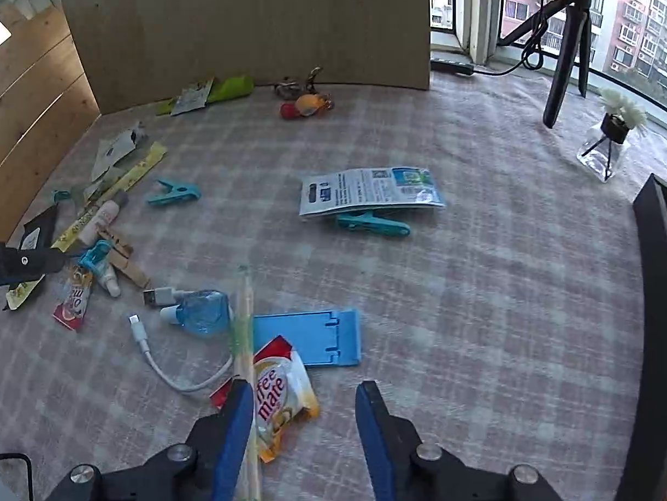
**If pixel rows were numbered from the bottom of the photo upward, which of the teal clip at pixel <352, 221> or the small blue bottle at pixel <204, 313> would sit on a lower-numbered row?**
the small blue bottle

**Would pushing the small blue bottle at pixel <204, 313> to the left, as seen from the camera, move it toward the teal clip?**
no

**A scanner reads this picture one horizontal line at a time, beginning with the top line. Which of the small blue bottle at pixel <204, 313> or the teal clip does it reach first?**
the teal clip

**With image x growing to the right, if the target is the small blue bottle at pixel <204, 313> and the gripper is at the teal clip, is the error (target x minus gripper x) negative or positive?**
negative

